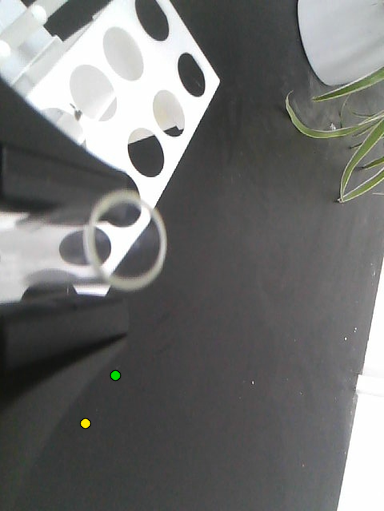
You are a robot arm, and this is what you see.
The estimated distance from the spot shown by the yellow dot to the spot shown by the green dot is 3.8 centimeters.
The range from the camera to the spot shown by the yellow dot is 27.9 centimeters.
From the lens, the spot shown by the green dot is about 30.0 centimeters away.
